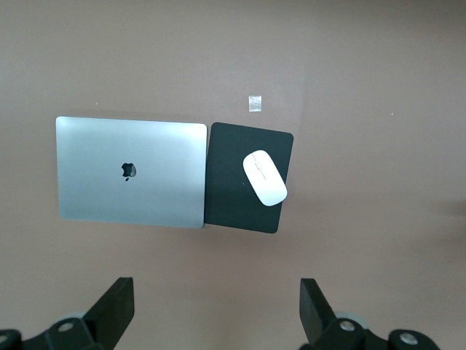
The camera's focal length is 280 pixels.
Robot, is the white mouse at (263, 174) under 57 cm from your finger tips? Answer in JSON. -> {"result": true}
